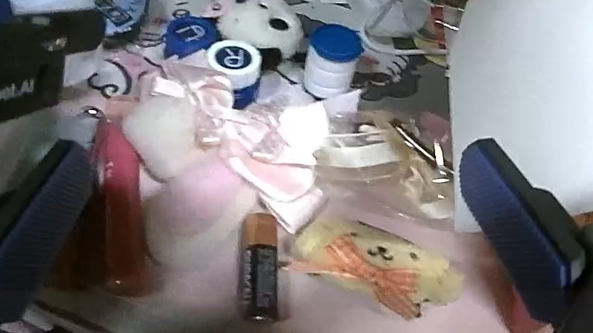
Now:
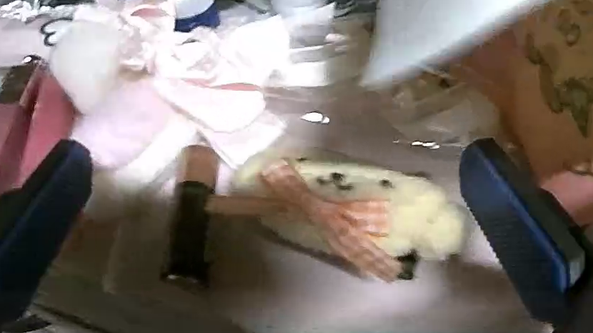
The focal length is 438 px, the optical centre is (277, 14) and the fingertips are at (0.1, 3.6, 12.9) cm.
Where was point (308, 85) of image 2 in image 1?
[345, 166]
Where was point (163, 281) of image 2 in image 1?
[245, 320]
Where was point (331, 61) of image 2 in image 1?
[364, 148]
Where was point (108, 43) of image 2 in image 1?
[185, 118]
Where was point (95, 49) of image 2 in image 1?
[175, 124]
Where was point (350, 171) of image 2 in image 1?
[389, 245]
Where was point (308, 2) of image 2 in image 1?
[340, 87]
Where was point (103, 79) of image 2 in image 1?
[183, 152]
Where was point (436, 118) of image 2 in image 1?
[437, 203]
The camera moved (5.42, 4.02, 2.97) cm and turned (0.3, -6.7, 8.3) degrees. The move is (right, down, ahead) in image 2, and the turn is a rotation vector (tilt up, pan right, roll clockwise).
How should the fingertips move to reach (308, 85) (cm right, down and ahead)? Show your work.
Match in image 1: (345, 166)
Lens distortion: small
Corrected for the turn = (345, 166) rotated by (-0.3, 6.7, -8.3) degrees = (421, 157)
Disparity in x = 421 − 308 = 113 px
Pixels from centre = 421 − 277 = 144 px
Depth = (focal length × move right − pixels from centre × move ahead) / disparity = (438 × 5.42 − 144 × 2.97) / 113 = (2373.96 − 427.68) / 113 = 1946.28 / 113 = 17.2 cm
Right of the camera = (x − centre x) × depth / focal length = (308 − 277) × 17.2 / 438 = 1.2 cm
Down from the camera = (y − centre y) × depth / focal length = (85 − 14) × 17.2 / 438 = 2.8 cm
From the fingertips = (right, down, depth) − fingertips = (1.2, 2.8, 17.2) − (0.1, 3.6, 12.9) = (1.1, -0.8, 4.3) cm
Would closing now pinch that exact spot? no
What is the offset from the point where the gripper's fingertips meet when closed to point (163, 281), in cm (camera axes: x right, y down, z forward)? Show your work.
Match in image 1: (245, 320)
Lens distortion: too large to triangulate
Estimated depth ≈ 11.4 cm
Right of the camera ≈ -3.5 cm
Down from the camera ≈ 8.3 cm
From the fingertips = (right, down, depth) − fingertips = (-3.5, 8.3, 11.4) − (0.1, 3.6, 12.9) = (-3.6, 4.7, -1.5) cm
Would closing now pinch that exact spot? no
